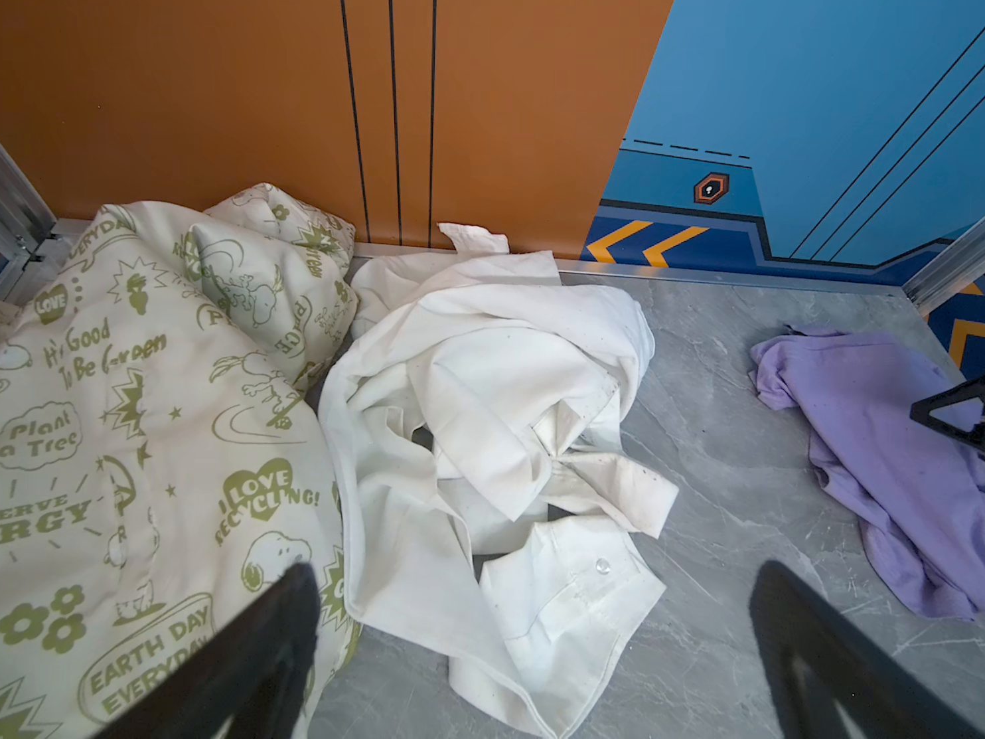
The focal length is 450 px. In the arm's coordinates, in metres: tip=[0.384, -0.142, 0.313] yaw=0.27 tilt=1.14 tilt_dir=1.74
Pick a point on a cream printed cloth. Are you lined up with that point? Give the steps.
Cream printed cloth: pixel (127, 488)
Going straight down, the gripper lands at: (446, 673)
Gap right in the picture ≈ -0.198 m
Gap up in the picture ≈ 0.078 m
Picture right, in the arm's axes = (cos(yaw), sin(yaw)) = (cos(0.27), sin(0.27)) = (0.964, 0.267)
Picture up, in the arm's axes = (-sin(yaw), cos(yaw)) = (-0.267, 0.964)
Move = gap right × picture right + gap up × picture up = -0.198 × (0.964, 0.267) + 0.078 × (-0.267, 0.964) = (-0.212, 0.022) m
New position = tip + move = (0.384, -0.142) + (-0.212, 0.022) = (0.172, -0.120) m
Length of the move = √((-0.212)² + 0.022²) = 0.213 m
Lined up (within 0.02 m)? 0.213 ≥ 0.02, so no
